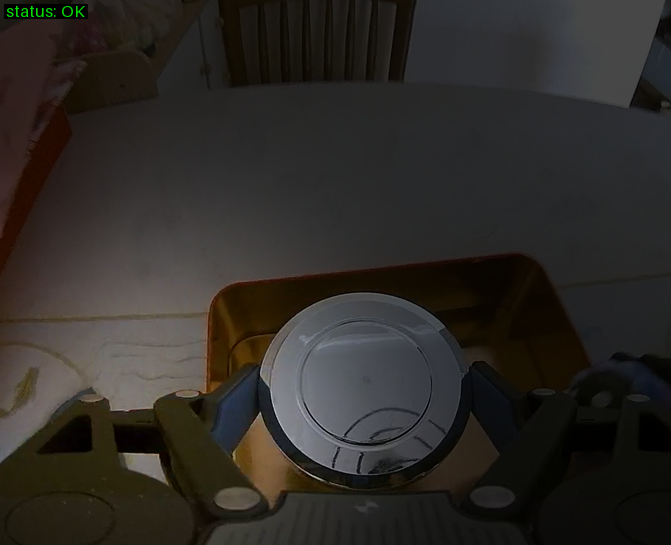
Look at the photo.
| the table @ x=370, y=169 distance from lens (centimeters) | 37.5 |
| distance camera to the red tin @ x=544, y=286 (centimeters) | 21.9 |
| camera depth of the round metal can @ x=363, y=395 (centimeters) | 13.2 |
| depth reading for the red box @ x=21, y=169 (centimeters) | 20.9 |
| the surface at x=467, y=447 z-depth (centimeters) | 22.7 |
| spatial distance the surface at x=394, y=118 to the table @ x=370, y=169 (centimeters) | 9.2 |
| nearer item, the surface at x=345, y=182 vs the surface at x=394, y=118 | surface at x=345, y=182 |
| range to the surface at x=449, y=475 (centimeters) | 21.8 |
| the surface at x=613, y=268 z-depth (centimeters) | 30.3 |
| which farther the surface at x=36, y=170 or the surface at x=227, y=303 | surface at x=36, y=170 |
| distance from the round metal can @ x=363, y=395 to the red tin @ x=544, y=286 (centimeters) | 14.0 |
